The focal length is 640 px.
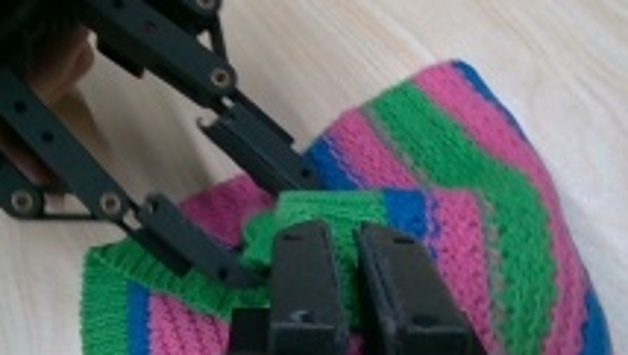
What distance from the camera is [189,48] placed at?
177 millimetres

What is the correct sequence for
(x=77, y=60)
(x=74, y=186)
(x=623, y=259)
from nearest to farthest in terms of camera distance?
(x=74, y=186), (x=623, y=259), (x=77, y=60)

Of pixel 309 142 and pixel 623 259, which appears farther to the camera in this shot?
pixel 309 142

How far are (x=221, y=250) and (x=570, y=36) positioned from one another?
148 mm

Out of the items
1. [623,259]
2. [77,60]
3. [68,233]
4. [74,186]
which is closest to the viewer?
[74,186]

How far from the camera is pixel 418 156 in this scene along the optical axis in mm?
193

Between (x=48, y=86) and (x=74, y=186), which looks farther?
(x=48, y=86)

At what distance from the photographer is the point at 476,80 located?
0.210 metres

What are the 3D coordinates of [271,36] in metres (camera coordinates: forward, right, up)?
(0.266, -0.018, 0.057)

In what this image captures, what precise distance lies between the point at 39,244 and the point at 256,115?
10.7 centimetres

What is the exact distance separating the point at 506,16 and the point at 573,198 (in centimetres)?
8.1

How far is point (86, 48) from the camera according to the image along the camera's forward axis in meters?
0.211

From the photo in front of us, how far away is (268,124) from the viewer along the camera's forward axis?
7.37 inches

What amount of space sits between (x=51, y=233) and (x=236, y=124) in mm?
101

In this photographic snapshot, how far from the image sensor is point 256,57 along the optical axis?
0.859ft

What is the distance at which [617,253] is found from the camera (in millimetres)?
189

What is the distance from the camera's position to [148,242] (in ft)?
0.572

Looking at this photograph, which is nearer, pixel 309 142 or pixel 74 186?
pixel 74 186

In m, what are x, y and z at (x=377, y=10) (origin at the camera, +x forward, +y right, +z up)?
(0.262, 0.025, 0.066)

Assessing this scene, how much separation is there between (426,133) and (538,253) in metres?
0.069

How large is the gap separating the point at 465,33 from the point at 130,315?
0.517ft

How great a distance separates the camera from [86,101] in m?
0.268

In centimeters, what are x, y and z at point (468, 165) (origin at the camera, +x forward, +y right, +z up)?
(18.5, 4.3, 0.3)
